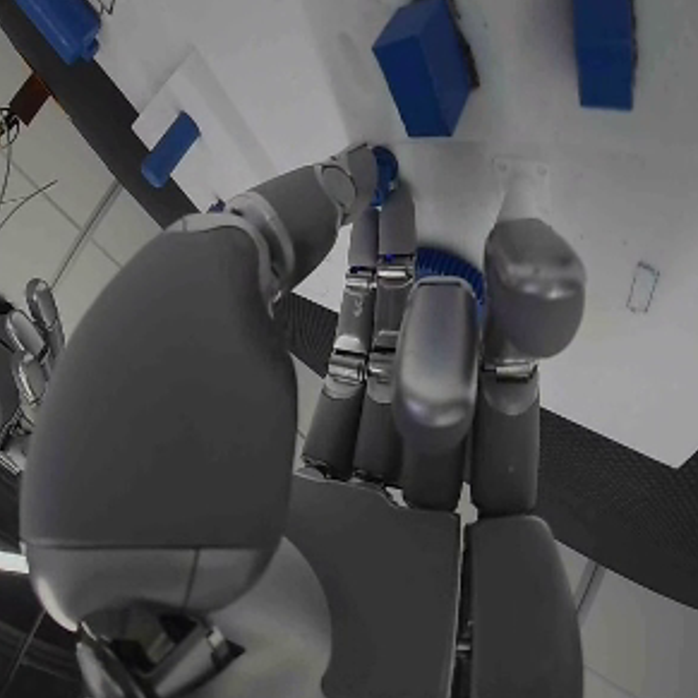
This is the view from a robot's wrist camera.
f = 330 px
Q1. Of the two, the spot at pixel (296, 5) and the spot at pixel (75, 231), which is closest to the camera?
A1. the spot at pixel (296, 5)

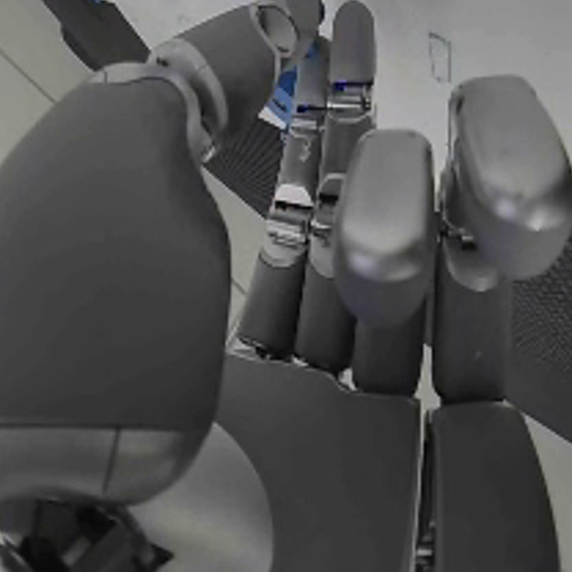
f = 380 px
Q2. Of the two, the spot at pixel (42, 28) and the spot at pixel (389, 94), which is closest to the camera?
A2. the spot at pixel (389, 94)

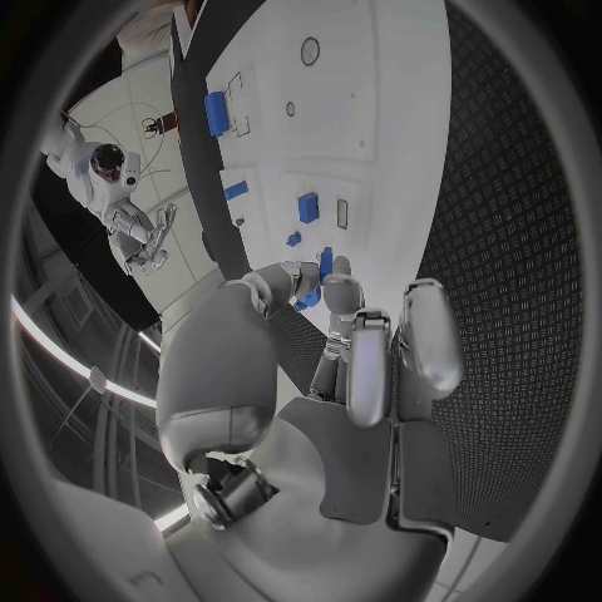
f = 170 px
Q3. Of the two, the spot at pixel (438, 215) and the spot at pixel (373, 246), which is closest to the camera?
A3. the spot at pixel (438, 215)

